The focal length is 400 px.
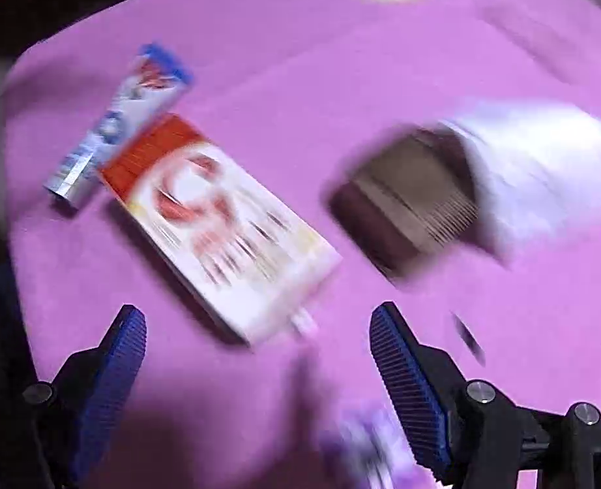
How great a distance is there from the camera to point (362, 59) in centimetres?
26.4

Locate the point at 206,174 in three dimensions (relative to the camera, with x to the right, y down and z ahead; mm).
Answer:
(-44, -33, 184)

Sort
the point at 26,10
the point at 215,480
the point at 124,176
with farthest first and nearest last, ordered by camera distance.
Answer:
1. the point at 26,10
2. the point at 124,176
3. the point at 215,480

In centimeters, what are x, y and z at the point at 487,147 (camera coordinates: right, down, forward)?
(9.5, -4.6, 18.2)

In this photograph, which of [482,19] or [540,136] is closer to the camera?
[540,136]

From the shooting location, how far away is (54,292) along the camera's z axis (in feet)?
0.643

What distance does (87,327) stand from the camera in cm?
18.8

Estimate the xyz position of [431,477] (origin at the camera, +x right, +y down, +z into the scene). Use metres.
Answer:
(0.063, 0.108, 0.157)

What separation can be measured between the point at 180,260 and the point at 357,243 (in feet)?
0.294

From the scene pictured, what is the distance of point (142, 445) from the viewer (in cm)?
16.4

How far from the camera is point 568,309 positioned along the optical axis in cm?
18.6

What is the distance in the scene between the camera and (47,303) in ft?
0.634

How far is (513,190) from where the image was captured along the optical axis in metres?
0.195

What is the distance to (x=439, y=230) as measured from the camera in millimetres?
185

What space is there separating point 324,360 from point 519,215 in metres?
0.132

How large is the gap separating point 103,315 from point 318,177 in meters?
0.139

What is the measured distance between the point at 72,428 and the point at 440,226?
6.70 inches

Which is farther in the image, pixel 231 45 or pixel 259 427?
pixel 231 45

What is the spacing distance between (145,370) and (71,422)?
12.2 centimetres

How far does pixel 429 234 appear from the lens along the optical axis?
184 millimetres

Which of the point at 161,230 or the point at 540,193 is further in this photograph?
the point at 540,193

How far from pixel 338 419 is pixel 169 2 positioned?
35.7 cm

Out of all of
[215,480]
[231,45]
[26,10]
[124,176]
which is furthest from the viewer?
[26,10]
